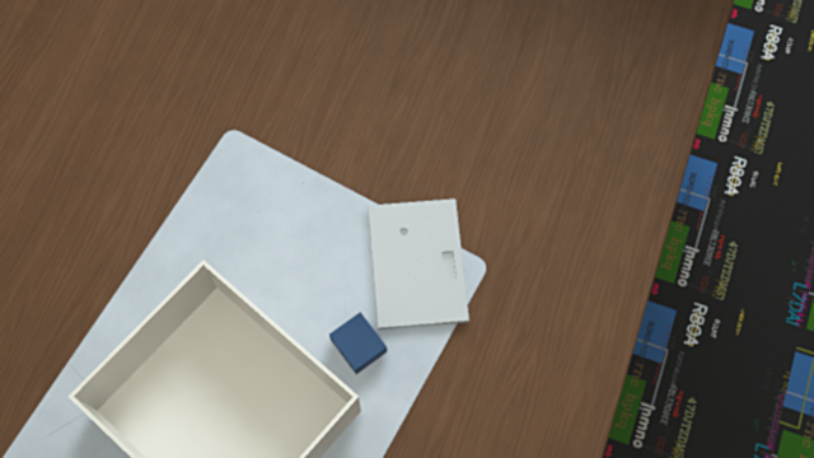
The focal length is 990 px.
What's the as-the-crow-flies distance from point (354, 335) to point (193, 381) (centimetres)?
17.2

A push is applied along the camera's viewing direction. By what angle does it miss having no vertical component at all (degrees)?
70

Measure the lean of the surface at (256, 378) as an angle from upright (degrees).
90

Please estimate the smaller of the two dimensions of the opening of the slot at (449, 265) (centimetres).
1.3

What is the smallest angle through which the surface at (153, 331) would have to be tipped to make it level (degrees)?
90

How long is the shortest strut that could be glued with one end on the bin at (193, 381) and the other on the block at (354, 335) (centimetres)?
2.5

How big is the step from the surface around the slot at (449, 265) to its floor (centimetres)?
0.4

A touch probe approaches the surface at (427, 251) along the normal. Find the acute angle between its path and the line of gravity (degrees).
0

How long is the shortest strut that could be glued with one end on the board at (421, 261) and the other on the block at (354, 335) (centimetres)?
0.7

